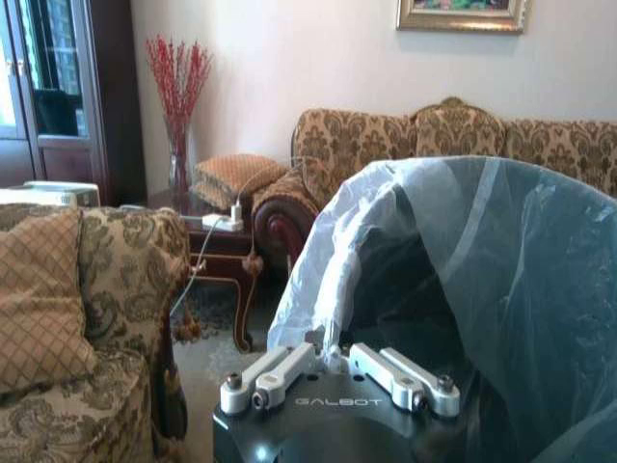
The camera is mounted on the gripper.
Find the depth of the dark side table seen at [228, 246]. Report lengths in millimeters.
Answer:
Roughly 1463 mm.
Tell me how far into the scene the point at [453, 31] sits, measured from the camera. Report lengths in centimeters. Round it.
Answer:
Roughly 204 cm.
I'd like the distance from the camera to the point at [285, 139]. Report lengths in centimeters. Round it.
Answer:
Roughly 218 cm.
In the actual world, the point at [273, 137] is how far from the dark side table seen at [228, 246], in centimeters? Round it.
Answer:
Roughly 91 cm.
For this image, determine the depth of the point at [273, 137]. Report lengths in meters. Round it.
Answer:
Roughly 2.18 m.
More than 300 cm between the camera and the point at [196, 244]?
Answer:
No.
